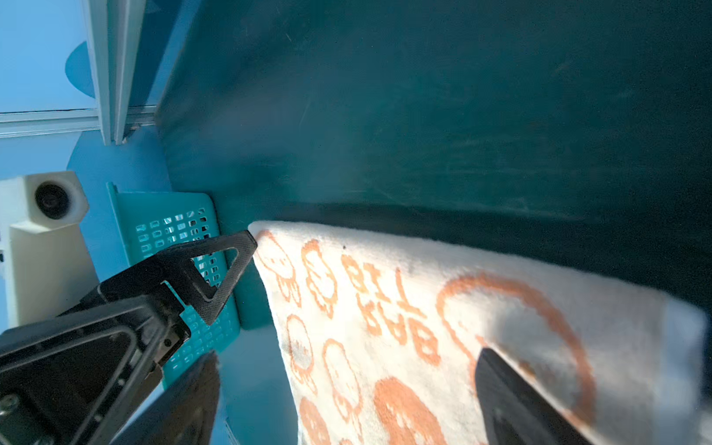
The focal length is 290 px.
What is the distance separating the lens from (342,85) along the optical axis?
0.487ft

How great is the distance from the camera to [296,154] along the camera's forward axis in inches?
7.78

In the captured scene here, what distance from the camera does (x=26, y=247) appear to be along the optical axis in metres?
0.147

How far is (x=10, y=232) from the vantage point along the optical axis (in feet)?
0.464

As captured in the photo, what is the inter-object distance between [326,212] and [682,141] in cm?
15.0

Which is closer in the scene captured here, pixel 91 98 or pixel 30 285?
pixel 30 285

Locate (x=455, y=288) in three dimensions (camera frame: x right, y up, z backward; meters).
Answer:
(0.039, -0.024, -0.119)

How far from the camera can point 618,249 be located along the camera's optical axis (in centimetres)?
8.7

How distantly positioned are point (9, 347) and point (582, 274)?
19.6 centimetres

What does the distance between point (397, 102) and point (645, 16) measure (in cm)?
7.5

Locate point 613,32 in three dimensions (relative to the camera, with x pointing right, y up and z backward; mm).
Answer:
(64, 45, -75)

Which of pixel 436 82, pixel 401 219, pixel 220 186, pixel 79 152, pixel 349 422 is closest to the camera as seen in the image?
pixel 436 82

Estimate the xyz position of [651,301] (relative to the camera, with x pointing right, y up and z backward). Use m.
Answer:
(0.072, -0.018, -0.077)

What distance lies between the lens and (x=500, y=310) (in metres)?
0.107

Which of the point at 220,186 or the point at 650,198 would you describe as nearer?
the point at 650,198

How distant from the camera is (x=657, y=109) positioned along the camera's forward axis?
0.074 metres

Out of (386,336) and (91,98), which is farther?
(91,98)

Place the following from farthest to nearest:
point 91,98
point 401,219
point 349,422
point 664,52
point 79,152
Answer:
point 79,152 > point 91,98 > point 349,422 > point 401,219 > point 664,52

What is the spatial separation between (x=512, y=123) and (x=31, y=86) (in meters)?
0.631

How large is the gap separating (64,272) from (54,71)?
15.47 inches

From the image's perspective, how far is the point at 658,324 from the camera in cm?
7.7

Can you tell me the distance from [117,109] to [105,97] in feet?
0.243

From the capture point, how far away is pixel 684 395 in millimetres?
77
